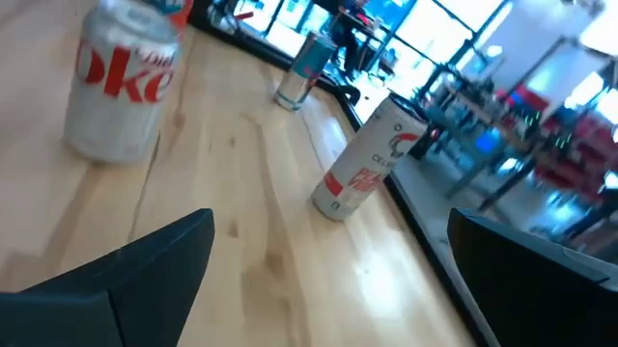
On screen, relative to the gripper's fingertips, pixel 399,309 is lower.
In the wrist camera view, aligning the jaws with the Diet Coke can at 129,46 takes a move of 13.0 centimetres left and 6.2 centimetres up.
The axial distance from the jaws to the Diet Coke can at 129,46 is 13.3 centimetres.
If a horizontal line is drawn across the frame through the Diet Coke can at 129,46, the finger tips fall below it.
